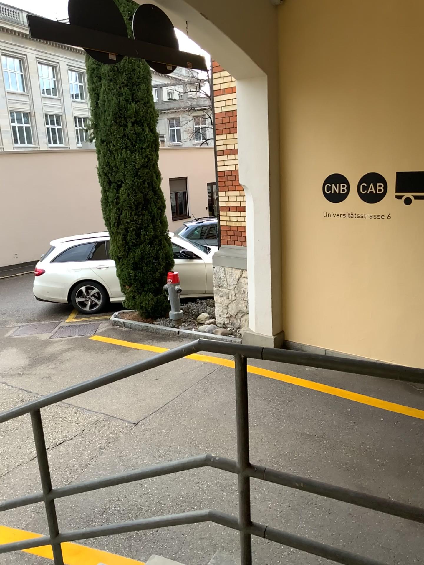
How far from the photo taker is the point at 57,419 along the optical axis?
4.82 m

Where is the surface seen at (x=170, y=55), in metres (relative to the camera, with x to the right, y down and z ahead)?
(-0.37, -2.02, 4.28)

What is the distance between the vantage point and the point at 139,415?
474cm

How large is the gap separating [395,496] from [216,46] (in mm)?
4333

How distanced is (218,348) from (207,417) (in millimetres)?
3165

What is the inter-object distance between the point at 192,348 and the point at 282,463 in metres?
2.59

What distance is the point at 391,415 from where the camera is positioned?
445cm

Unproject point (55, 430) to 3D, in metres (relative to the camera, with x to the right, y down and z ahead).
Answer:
(-1.52, 1.51, 4.58)

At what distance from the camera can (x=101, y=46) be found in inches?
146

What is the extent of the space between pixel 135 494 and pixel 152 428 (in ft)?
3.00

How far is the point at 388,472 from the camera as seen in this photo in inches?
145

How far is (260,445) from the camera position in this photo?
4.09m

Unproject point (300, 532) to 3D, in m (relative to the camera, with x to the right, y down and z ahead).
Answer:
(0.59, 1.68, 3.09)

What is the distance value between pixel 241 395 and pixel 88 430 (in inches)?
133

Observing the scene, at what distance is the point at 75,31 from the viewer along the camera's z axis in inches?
138

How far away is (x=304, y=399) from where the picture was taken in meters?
4.86

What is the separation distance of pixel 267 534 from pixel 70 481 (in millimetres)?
2702

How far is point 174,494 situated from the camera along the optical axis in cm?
347
